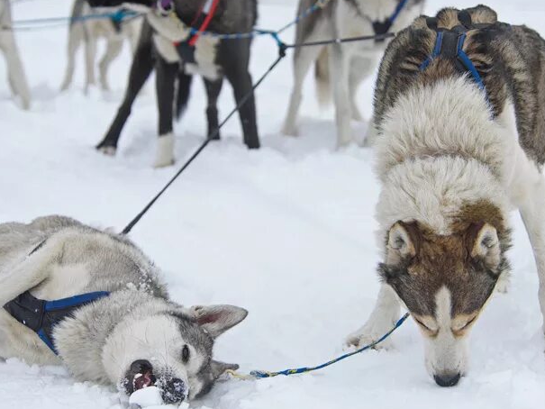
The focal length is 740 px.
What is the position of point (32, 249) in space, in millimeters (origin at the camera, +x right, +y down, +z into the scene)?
(-1035, 195, 3243)

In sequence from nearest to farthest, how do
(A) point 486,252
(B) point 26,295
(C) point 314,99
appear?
(A) point 486,252 → (B) point 26,295 → (C) point 314,99

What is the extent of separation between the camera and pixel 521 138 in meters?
3.07

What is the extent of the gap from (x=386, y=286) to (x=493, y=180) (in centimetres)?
75

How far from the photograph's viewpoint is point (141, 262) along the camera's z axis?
348cm

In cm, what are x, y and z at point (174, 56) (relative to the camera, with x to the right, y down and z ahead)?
(-81, -122, 605)

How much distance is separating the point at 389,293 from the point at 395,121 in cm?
80

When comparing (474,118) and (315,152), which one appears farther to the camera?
(315,152)

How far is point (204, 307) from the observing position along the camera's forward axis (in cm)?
310

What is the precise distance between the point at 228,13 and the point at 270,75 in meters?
3.37

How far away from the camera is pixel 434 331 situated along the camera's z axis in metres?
2.68

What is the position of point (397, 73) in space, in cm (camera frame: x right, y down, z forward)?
(54, -57, 316)

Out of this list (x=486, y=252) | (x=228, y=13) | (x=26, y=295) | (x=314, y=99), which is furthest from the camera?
(x=314, y=99)

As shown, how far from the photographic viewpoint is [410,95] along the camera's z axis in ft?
9.79

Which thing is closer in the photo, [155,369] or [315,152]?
[155,369]

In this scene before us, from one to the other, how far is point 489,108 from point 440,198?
50cm

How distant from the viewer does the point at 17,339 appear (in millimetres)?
3090

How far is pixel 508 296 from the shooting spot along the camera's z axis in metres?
3.62

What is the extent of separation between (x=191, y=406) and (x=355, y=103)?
5.08 m

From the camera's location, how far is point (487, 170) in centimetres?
275

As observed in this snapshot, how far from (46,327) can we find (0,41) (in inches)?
224

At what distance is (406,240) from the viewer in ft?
8.39

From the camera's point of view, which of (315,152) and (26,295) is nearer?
(26,295)
